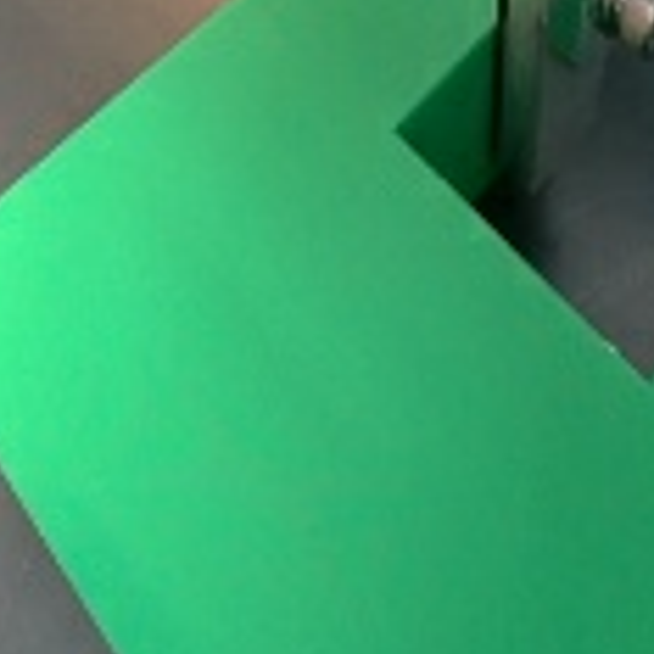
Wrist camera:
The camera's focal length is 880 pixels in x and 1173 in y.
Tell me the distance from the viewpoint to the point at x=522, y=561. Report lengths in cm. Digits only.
9.6
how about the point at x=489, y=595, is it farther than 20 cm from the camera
No.
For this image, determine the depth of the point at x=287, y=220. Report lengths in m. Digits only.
0.117
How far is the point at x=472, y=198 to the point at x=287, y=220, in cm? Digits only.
4.8
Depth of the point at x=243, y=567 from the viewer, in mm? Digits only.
100
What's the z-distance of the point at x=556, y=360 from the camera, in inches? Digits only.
4.1
